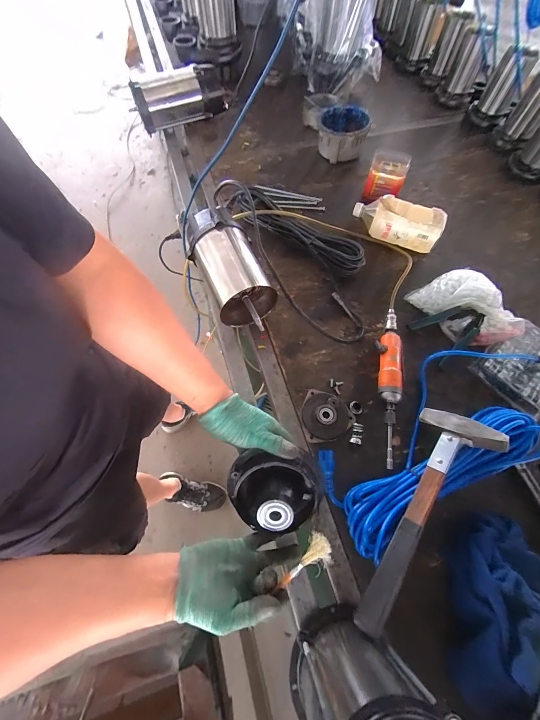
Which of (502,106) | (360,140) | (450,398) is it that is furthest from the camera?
(502,106)

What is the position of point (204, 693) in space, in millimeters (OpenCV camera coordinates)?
(-89, 450, 388)

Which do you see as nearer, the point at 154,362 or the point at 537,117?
the point at 154,362

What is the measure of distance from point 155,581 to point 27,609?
4.67 inches

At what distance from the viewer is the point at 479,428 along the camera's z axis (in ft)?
1.494

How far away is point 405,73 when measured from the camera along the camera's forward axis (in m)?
1.153

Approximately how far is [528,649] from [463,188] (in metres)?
1.011

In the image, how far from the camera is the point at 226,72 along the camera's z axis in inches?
45.25

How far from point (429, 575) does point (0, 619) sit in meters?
0.526

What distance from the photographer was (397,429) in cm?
53.4

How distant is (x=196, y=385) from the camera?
1.289 ft

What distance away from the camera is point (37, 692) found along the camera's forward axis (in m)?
0.388

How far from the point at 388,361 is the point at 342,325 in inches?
5.02

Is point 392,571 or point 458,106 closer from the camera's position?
point 392,571

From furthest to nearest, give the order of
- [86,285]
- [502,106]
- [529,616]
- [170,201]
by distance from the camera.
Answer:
1. [170,201]
2. [502,106]
3. [529,616]
4. [86,285]

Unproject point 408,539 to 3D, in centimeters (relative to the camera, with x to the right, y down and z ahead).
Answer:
(19.1, 24.9, 39.8)

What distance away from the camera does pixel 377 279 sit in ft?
2.198

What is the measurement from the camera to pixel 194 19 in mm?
1077

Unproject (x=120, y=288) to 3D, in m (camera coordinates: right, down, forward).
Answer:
(-0.175, -0.082, 0.340)

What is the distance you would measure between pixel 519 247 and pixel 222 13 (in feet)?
4.001

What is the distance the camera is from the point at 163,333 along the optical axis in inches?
14.60

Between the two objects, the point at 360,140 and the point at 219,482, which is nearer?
the point at 360,140

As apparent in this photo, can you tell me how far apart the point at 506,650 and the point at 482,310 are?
54.2 centimetres
